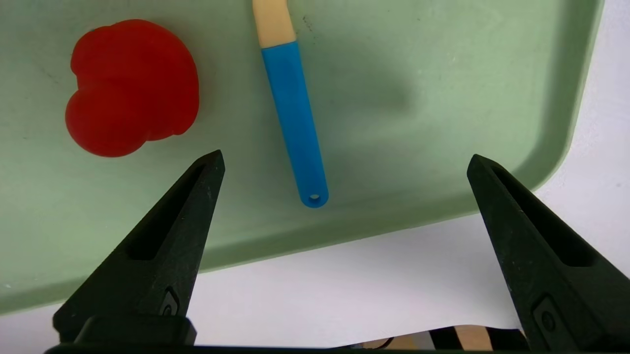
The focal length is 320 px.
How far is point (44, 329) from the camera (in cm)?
24.1
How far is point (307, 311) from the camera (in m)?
0.24
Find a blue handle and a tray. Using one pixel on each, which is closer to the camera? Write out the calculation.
Blue handle: at (281, 57), depth ≈ 12.2 cm
Tray: at (445, 79), depth ≈ 14.4 cm
Depths: 12.2 < 14.4
Closer: blue handle
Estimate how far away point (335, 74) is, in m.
0.14
